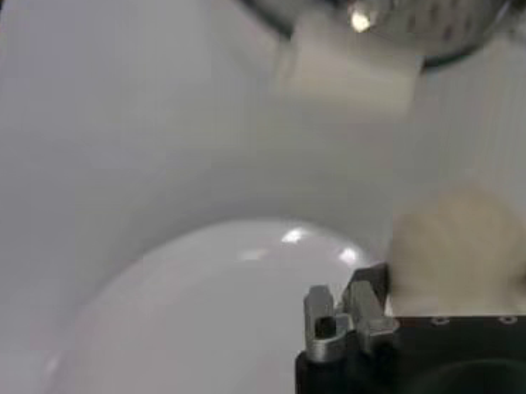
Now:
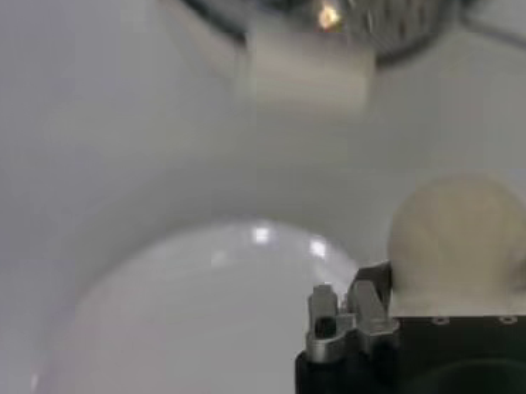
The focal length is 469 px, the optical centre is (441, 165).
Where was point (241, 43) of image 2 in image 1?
[286, 37]
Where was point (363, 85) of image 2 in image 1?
[408, 86]
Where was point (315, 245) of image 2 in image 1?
[339, 250]
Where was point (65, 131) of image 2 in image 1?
[99, 116]
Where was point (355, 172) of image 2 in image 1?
[384, 177]
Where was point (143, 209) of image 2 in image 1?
[170, 200]
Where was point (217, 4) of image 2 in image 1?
out of view
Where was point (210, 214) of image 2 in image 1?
[236, 211]
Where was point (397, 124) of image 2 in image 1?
[430, 131]
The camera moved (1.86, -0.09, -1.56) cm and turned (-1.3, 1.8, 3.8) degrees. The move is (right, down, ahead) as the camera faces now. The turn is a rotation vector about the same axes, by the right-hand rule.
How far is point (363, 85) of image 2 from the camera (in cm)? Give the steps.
Match in image 1: (408, 86)
Lens distortion: small
Without the rotation = (408, 86) rotated by (1.3, -1.8, -3.8) degrees = (387, 78)
Parallax in x = 387 - 363 = 24 px
Pixels from centre = 387 - 441 = -54 px
Depth = (focal length × move right - pixels from centre × move ahead) / parallax = (469 × 1.86 - (-54) × (-1.56)) / 24 = (872.34 - 84.24) / 24 = 788.1 / 24 = 32.8 cm
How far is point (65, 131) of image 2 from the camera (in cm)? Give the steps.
Match in image 1: (99, 116)
Lens distortion: too large to triangulate
Depth ≈ 40.6 cm
